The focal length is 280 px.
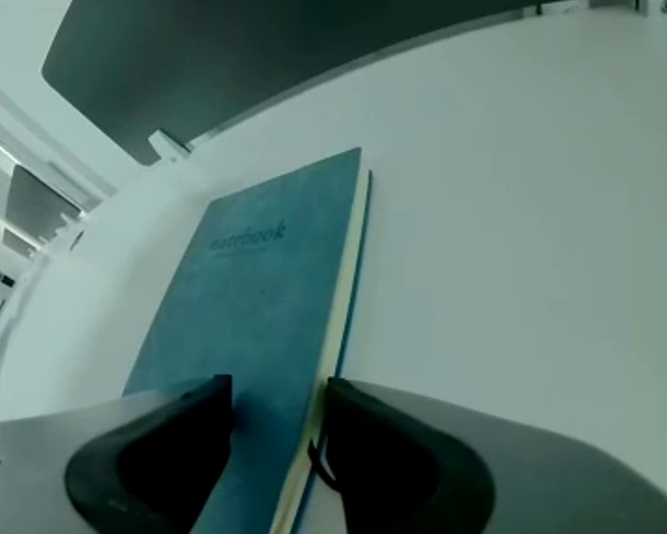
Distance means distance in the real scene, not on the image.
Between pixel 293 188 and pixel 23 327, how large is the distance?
2.876 ft

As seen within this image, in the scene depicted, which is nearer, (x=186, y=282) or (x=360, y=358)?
(x=360, y=358)

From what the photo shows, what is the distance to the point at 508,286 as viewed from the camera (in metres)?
0.112

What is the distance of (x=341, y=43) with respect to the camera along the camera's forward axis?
0.731ft

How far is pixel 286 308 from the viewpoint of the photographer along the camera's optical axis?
13.4cm

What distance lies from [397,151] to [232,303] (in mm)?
139

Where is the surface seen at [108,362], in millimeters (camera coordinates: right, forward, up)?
(-212, 211, -99)

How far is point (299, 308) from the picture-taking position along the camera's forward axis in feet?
0.433

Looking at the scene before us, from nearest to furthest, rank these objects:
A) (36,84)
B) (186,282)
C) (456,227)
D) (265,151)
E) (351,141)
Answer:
(456,227) → (186,282) → (351,141) → (265,151) → (36,84)

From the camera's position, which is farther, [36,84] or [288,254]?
[36,84]

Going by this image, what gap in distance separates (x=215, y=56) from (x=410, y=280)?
0.977 ft

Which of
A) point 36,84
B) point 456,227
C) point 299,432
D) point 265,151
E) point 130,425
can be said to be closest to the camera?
point 130,425

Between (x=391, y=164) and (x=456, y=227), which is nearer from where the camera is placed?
(x=456, y=227)

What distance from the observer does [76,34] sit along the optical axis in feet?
0.580

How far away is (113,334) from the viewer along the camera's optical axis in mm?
227

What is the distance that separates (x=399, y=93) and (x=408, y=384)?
0.683 feet

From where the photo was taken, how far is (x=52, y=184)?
0.516m

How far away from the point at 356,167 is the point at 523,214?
9.1 centimetres

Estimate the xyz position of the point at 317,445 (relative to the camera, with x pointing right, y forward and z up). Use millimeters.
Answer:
(-4, 113, -78)

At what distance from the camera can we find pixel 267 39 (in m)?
0.219

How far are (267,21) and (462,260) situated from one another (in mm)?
266

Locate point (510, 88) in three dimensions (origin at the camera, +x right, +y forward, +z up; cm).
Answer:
(12.4, 15.6, 11.4)

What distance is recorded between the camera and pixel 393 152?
176 millimetres
